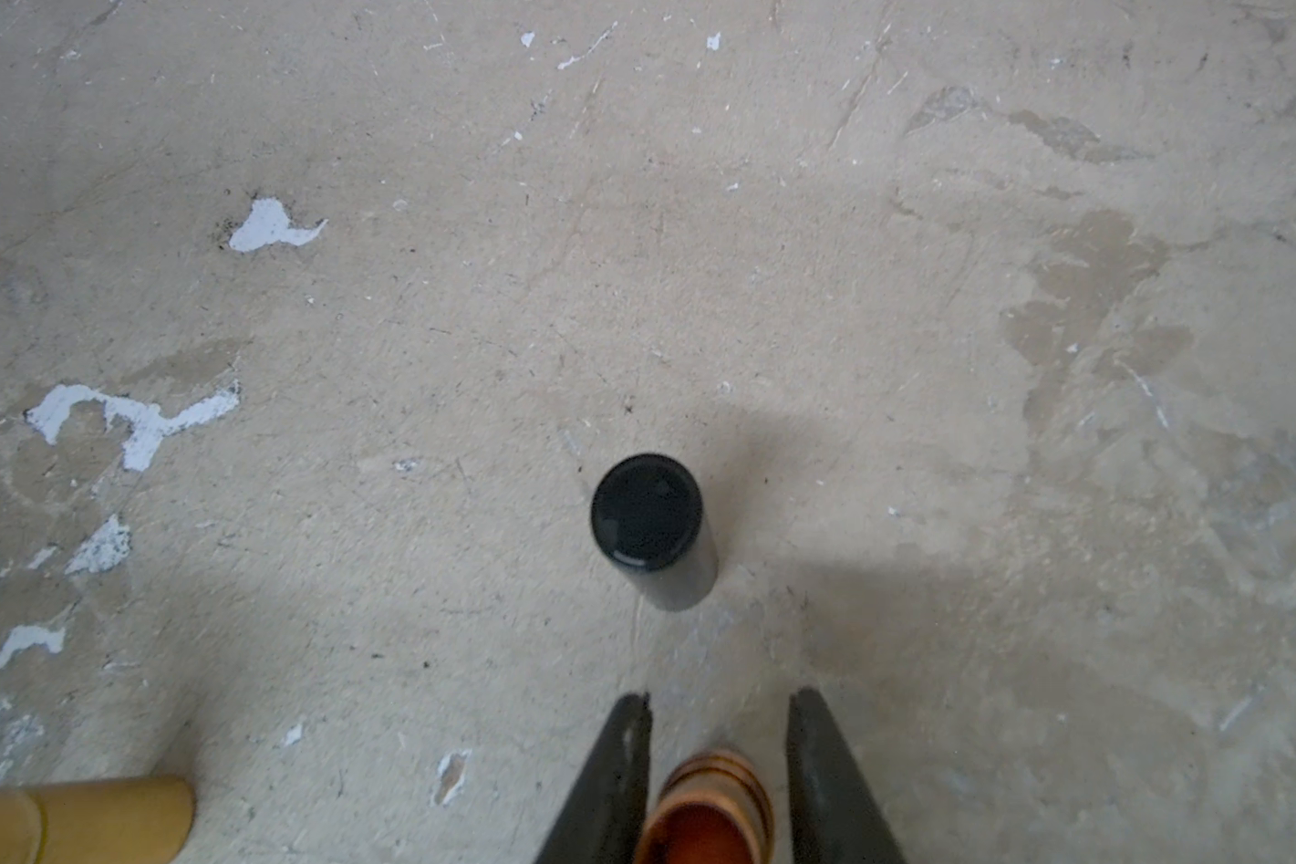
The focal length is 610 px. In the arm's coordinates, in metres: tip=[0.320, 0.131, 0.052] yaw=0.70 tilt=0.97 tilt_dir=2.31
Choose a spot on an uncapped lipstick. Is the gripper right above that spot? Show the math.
Uncapped lipstick: at (704, 844)
Spot straight below the gripper: (727, 731)
Gap right in the picture ~ -0.001 m
Gap up in the picture ~ -0.014 m
Picture right, in the arm's axes = (cos(yaw), sin(yaw)) = (cos(0.70), sin(0.70)) = (0.765, 0.644)
Picture up, in the arm's axes = (-sin(yaw), cos(yaw)) = (-0.644, 0.765)
Move = gap right * picture right + gap up * picture up = -0.001 * (0.765, 0.644) + (-0.014) * (-0.644, 0.765) = (0.008, -0.011) m
Goal = tip + move = (0.320, 0.131) + (0.008, -0.011) = (0.328, 0.120) m
Length of the move = sqrt(0.008**2 + (-0.011)**2) = 0.014 m
Lined up (within 0.02 m)? 0.014 < 0.02, so yes
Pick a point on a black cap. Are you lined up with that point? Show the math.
Black cap: at (654, 527)
Spot straight below the gripper: (727, 731)
Gap right in the picture ~ -0.010 m
Gap up in the picture ~ 0.028 m
Picture right, in the arm's axes = (cos(yaw), sin(yaw)) = (cos(0.70), sin(0.70)) = (0.765, 0.644)
Picture up, in the arm's axes = (-sin(yaw), cos(yaw)) = (-0.644, 0.765)
Move = gap right * picture right + gap up * picture up = -0.010 * (0.765, 0.644) + 0.028 * (-0.644, 0.765) = (-0.026, 0.015) m
Goal = tip + move = (0.320, 0.131) + (-0.026, 0.015) = (0.294, 0.146) m
Length of the move = sqrt((-0.026)**2 + 0.015**2) = 0.030 m
Lined up (within 0.02 m)? 0.030 >= 0.02, so no
